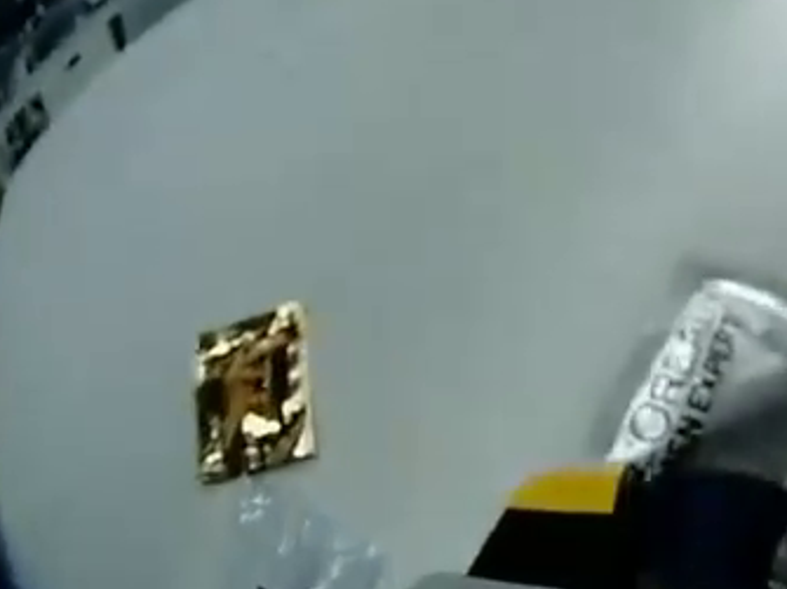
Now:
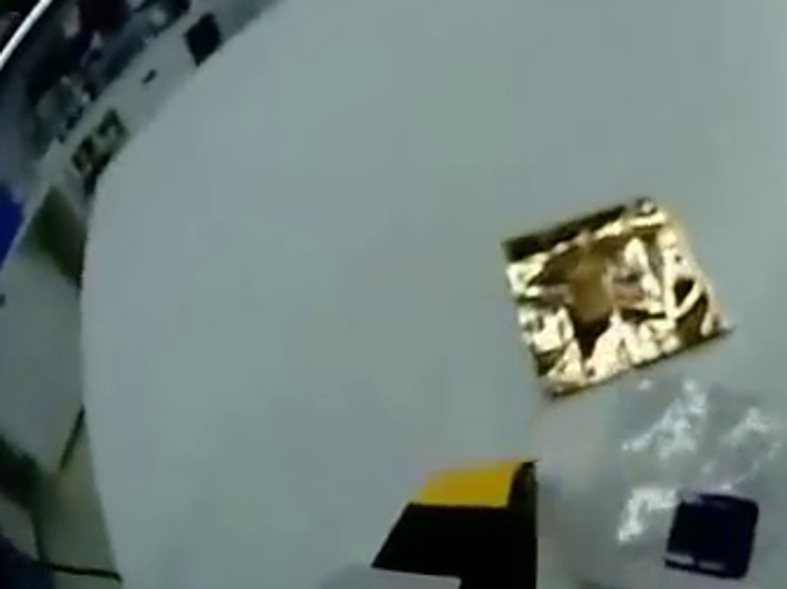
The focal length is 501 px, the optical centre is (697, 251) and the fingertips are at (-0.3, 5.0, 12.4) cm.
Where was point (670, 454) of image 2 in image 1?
[261, 555]
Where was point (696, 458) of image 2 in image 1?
[276, 563]
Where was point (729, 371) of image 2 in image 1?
[312, 491]
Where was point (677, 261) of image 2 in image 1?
[295, 376]
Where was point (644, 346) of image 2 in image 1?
[255, 456]
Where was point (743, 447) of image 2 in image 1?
[310, 560]
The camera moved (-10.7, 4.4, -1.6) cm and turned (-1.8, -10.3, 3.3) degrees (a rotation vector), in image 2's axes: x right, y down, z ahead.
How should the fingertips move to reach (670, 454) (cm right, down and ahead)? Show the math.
Same point in image 1: (261, 555)
Lens distortion: too large to triangulate
Depth ~ 13.0 cm
Right of the camera ~ -0.7 cm
Down from the camera ~ 5.6 cm
From the fingertips = (right, down, depth) - fingertips = (-0.7, 5.6, 13.0) - (-0.3, 5.0, 12.4) = (-0.4, 0.6, 0.6) cm
Is that point where the fingertips would close? maybe
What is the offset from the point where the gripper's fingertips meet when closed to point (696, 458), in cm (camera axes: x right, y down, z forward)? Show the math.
Same point in image 1: (276, 563)
Lens distortion: too large to triangulate
Depth ~ 12.9 cm
Right of the camera ~ 0.0 cm
Down from the camera ~ 5.7 cm
From the fingertips = (right, down, depth) - fingertips = (0.0, 5.7, 12.9) - (-0.3, 5.0, 12.4) = (0.3, 0.7, 0.5) cm
Is that point where the fingertips would close? yes
